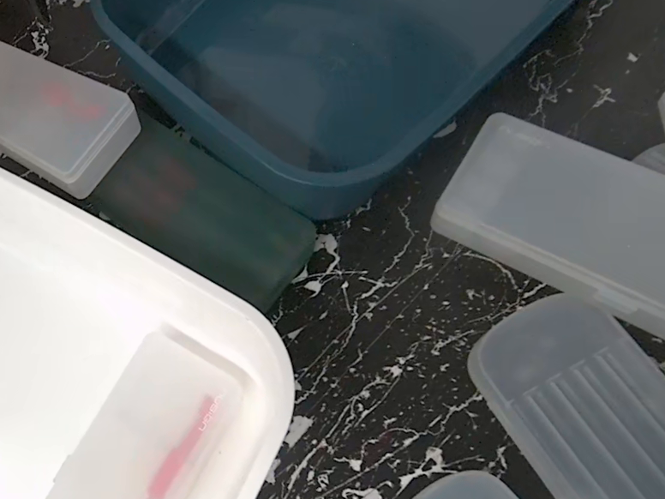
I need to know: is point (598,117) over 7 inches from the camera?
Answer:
yes
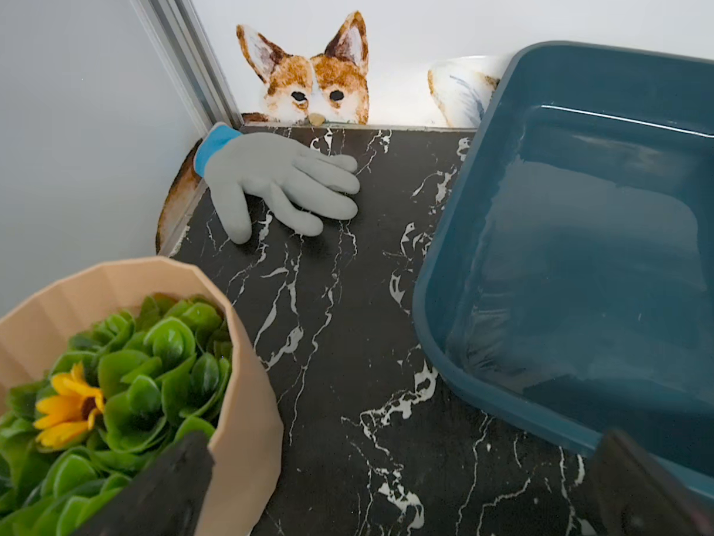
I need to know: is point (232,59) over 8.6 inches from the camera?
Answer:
yes
